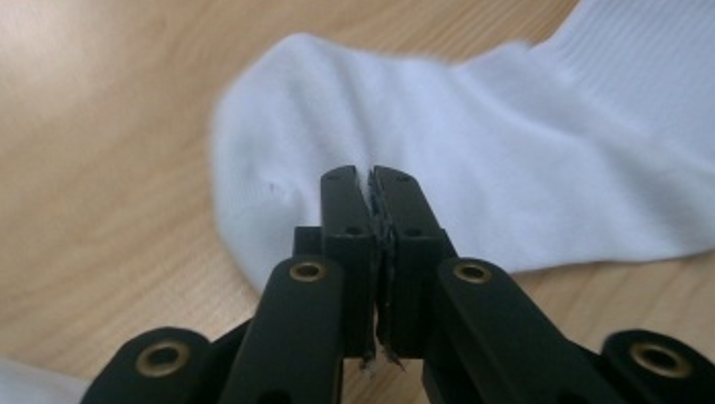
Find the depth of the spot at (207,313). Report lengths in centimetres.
Roughly 12.5cm.

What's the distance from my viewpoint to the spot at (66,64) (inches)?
Roughly 6.3in.

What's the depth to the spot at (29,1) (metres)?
Roughly 0.172m.

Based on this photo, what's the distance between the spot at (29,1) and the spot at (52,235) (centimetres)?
Roughly 10.8cm.

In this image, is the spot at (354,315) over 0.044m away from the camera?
Yes.

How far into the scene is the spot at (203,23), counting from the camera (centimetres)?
Roughly 17.5cm.

